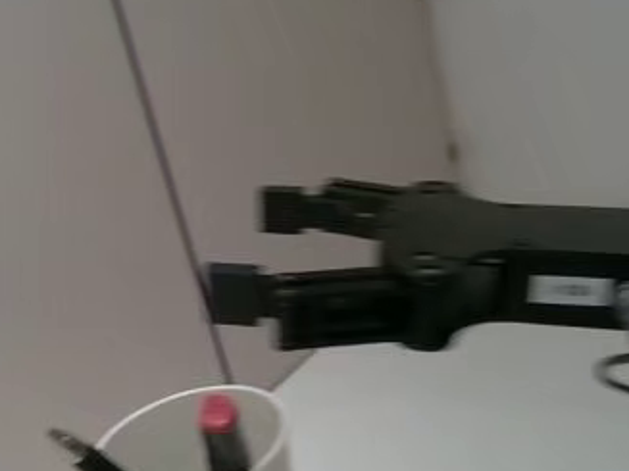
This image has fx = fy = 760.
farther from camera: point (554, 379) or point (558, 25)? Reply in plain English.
Given point (554, 379) and point (558, 25), the farther one from the lens is point (558, 25).

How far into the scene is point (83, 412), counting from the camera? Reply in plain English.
Point (83, 412) has a depth from the camera of 43.3 centimeters.

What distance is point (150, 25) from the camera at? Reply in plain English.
The distance from the camera to point (150, 25) is 48.2 centimeters.

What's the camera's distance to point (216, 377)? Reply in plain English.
The distance from the camera to point (216, 377) comes out to 52.9 centimeters.

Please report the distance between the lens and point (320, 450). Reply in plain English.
The picture puts point (320, 450) at a depth of 49.5 centimeters.

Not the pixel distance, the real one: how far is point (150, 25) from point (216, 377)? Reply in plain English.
The segment joining point (150, 25) and point (216, 377) has a length of 24.2 centimeters.

